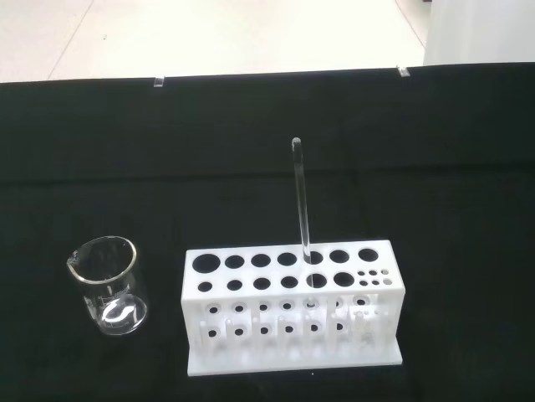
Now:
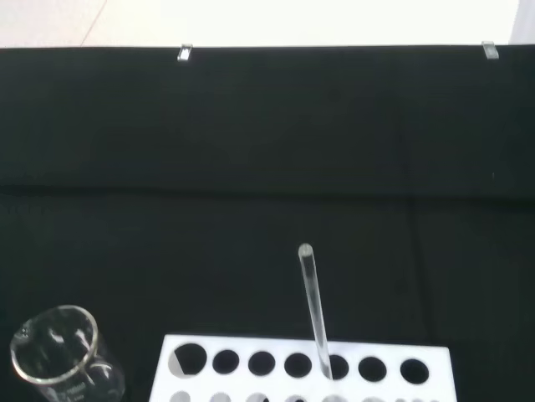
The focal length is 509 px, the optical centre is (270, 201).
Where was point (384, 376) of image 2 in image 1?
[347, 259]
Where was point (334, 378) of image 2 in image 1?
[313, 263]
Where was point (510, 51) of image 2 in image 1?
[418, 71]
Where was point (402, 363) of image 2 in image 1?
[359, 251]
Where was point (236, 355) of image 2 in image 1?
[241, 257]
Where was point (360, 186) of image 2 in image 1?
[315, 165]
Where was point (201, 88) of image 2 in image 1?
[177, 105]
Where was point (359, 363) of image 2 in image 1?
[330, 254]
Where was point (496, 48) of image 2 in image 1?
[408, 69]
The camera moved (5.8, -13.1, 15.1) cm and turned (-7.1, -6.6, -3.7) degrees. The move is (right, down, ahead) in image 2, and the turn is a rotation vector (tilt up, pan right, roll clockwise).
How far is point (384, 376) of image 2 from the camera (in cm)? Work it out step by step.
In image 1: (347, 259)
Lens distortion: small
Corrected for the turn = (347, 259) rotated by (7.1, 6.6, 3.7) degrees = (406, 203)
Parallax in y = 203 - 376 = -173 px
Pixels from centre = 203 - 201 = 2 px
Depth = (focal length * move down - pixels from centre * move ahead) / parallax = (509 * (-13.1) - 2 * 15.1) / (-173) = (-6667.9 - 30.2) / (-173) = -6698.1 / (-173) = 38.7 cm
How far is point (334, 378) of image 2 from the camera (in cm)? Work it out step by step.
In image 1: (313, 263)
Lens distortion: small
Corrected for the turn = (313, 263) rotated by (7.1, 6.6, 3.7) degrees = (370, 205)
Parallax in y = 205 - 378 = -173 px
Pixels from centre = 205 - 201 = 4 px
Depth = (focal length * move down - pixels from centre * move ahead) / parallax = (509 * (-13.1) - 4 * 15.1) / (-173) = (-6667.9 - 60.4) / (-173) = -6728.3 / (-173) = 38.9 cm
